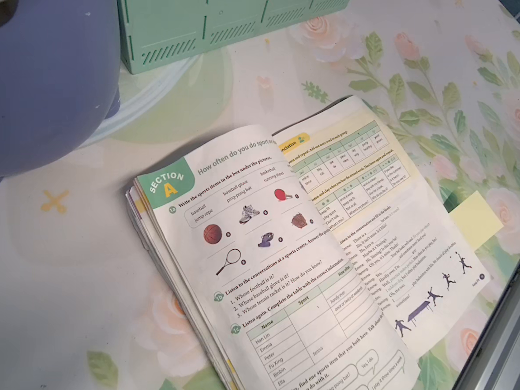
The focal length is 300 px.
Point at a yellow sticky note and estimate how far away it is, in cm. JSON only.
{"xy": [478, 223], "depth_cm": 35.7}
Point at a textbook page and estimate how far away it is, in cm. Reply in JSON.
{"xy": [422, 272], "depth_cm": 31.5}
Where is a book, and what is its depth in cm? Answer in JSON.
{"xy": [322, 270], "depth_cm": 26.5}
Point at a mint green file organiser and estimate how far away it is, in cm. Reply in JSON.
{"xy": [192, 4], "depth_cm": 26.3}
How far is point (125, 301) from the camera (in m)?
0.231
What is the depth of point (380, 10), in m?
0.418
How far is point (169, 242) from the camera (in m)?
0.250
